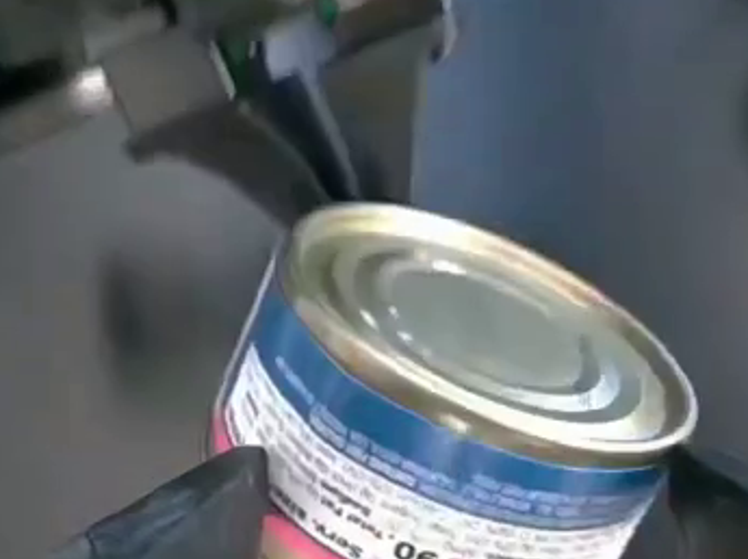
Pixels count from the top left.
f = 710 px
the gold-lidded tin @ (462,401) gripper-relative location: 0.003 m to the left, then 0.016 m up, then 0.010 m back
